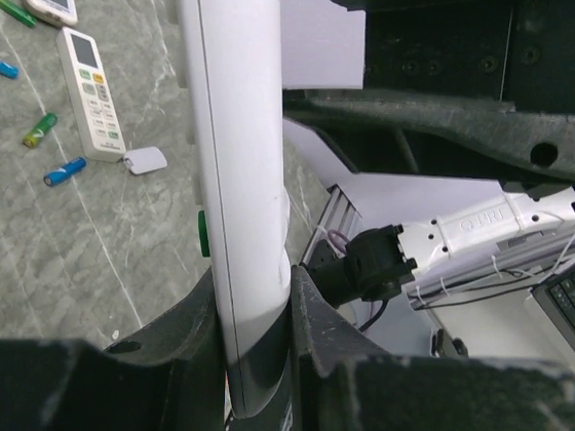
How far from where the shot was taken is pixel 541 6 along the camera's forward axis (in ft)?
0.42

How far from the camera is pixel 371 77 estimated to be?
0.16m

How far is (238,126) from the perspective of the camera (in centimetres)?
7.4

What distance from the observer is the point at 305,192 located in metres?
0.71

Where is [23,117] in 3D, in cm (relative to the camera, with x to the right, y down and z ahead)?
(-23.5, -8.7, 35.3)

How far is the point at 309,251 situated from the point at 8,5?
1.529 feet

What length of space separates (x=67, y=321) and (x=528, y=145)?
0.32 meters

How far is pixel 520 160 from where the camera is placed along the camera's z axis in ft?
0.37

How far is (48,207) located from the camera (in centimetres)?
33.3

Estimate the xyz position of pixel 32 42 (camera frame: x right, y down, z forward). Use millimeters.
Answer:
(-255, -173, 397)

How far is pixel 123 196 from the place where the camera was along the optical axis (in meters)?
0.40

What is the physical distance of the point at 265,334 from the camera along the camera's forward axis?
10.1cm

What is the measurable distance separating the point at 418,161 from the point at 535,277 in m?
0.73

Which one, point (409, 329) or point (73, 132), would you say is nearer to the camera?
point (73, 132)

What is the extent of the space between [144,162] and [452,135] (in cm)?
38.3

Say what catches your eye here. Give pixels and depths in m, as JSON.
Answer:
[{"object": "small white cover", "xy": [145, 160], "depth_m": 0.436}, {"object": "white remote control", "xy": [236, 162], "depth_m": 0.077}]

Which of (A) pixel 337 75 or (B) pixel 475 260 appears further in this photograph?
(B) pixel 475 260

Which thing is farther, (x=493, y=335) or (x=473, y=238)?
(x=493, y=335)
